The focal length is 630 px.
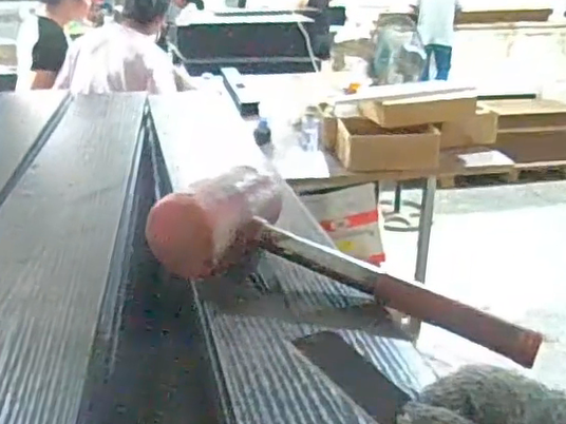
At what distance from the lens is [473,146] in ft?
8.488

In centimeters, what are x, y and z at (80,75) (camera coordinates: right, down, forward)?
(-76.5, -51.8, 235.1)

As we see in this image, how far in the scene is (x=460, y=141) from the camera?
2.536 meters

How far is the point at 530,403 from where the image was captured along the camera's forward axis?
0.736ft

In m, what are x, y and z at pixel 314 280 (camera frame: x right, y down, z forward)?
(0.022, 0.048, 0.455)

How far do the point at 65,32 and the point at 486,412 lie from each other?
2.629 m

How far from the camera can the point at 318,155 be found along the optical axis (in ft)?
7.335

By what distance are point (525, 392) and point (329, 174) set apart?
198.5 centimetres

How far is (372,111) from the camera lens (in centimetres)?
233.3

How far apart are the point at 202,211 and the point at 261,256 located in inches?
2.16

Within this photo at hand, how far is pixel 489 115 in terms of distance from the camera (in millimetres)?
2608

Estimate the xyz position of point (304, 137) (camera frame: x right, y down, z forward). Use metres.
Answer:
(0.076, -0.269, 2.270)

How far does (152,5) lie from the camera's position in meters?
2.518

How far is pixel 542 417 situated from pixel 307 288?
0.798ft

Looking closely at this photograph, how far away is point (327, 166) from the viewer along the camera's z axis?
2199mm

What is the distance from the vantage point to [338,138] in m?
2.281
